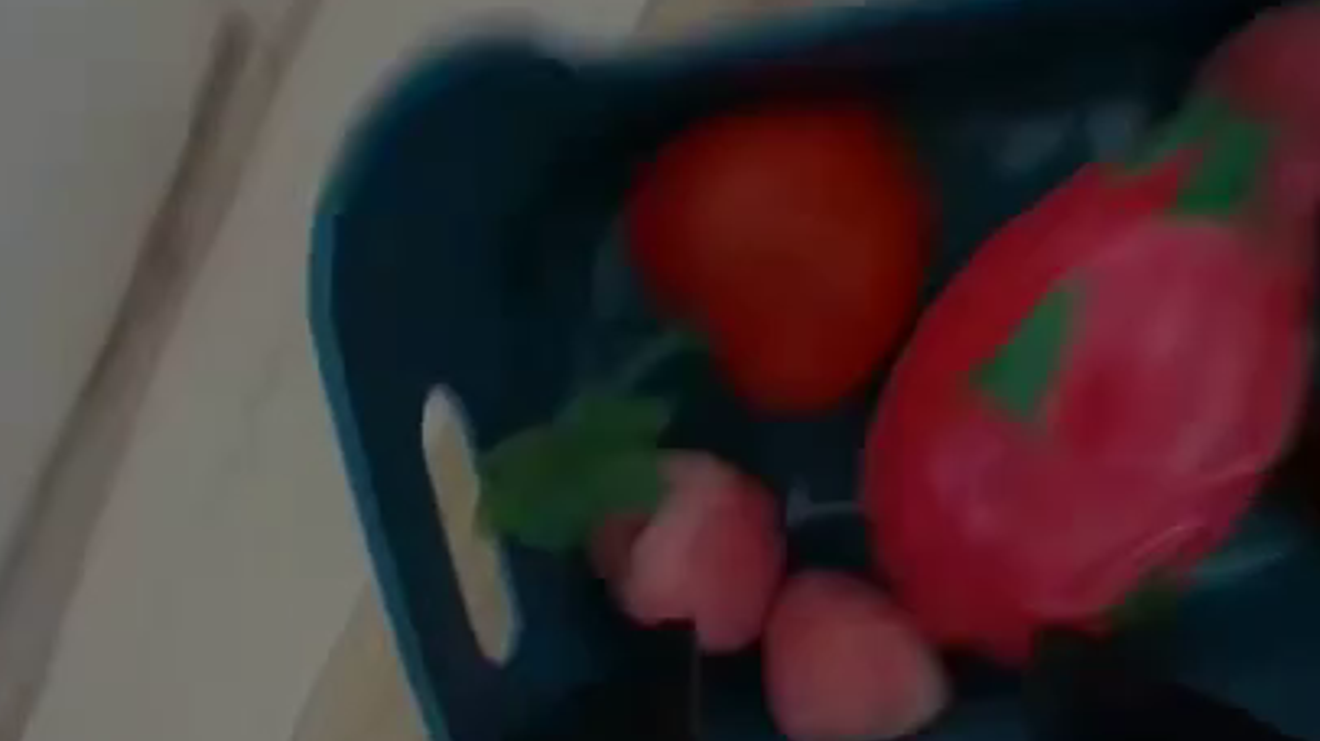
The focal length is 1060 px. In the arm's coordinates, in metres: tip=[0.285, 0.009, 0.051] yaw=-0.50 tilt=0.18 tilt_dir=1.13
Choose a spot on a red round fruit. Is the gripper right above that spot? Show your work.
Red round fruit: at (778, 212)
Spot straight below the gripper: (847, 598)
Gap right in the picture: about -0.009 m
Gap up in the picture: about 0.050 m
Picture right, in the arm's axes = (cos(yaw), sin(yaw)) = (cos(-0.50), sin(-0.50)) = (0.878, -0.479)
Picture up, in the arm's axes = (-sin(yaw), cos(yaw)) = (0.479, 0.878)
Move = gap right * picture right + gap up * picture up = -0.009 * (0.878, -0.479) + 0.050 * (0.479, 0.878) = (0.016, 0.048) m
New position = tip + move = (0.285, 0.009) + (0.016, 0.048) = (0.301, 0.057) m
Length of the move = sqrt(0.016^2 + 0.048^2) = 0.051 m
Lined up (within 0.02 m)? 0.051 >= 0.02, so no
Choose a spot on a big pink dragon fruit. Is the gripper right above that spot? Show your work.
Big pink dragon fruit: at (1087, 404)
Spot straight below the gripper: (847, 598)
Gap right in the picture: about 0.024 m
Gap up in the picture: about 0.028 m
Picture right, in the arm's axes = (cos(yaw), sin(yaw)) = (cos(-0.50), sin(-0.50)) = (0.878, -0.479)
Picture up, in the arm's axes = (-sin(yaw), cos(yaw)) = (0.479, 0.878)
Move = gap right * picture right + gap up * picture up = 0.024 * (0.878, -0.479) + 0.028 * (0.479, 0.878) = (0.034, 0.013) m
New position = tip + move = (0.285, 0.009) + (0.034, 0.013) = (0.319, 0.022) m
Length of the move = sqrt(0.034^2 + 0.013^2) = 0.036 m
Lined up (within 0.02 m)? 0.036 >= 0.02, so no
